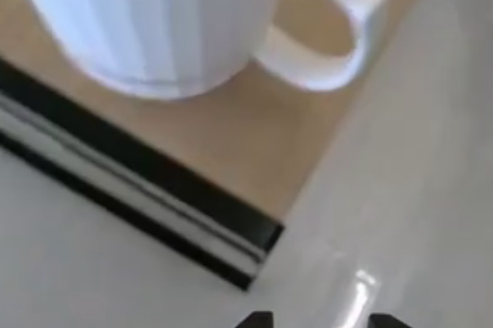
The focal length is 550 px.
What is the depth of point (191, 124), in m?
0.207
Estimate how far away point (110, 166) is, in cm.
19.9
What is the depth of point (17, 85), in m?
0.187
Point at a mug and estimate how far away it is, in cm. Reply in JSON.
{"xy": [157, 16], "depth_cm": 14.5}
